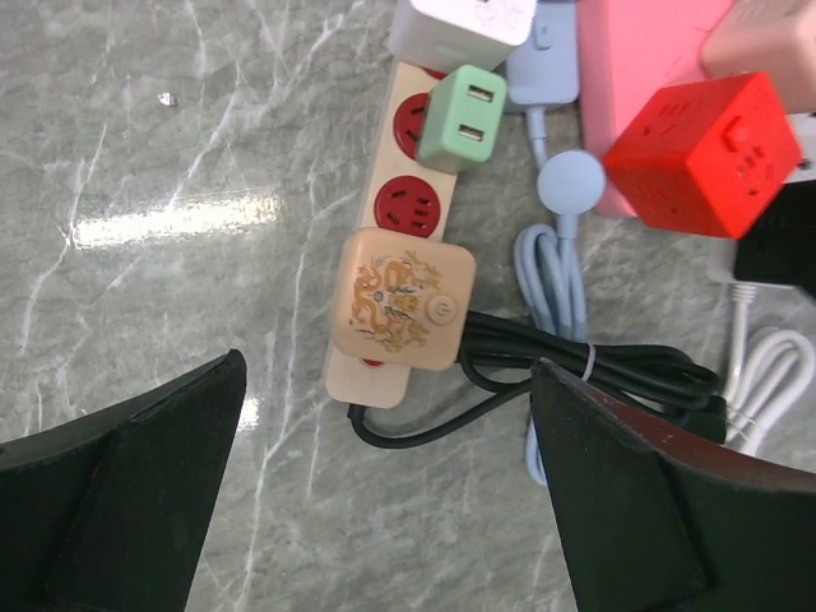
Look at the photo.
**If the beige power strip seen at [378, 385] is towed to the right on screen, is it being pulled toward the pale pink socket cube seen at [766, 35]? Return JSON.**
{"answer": "yes"}

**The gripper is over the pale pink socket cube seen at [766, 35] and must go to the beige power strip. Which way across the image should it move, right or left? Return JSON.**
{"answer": "left"}

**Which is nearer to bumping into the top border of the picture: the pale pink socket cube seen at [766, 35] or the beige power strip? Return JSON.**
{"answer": "the pale pink socket cube"}

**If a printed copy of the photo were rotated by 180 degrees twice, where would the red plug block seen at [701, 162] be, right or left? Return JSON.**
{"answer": "right"}

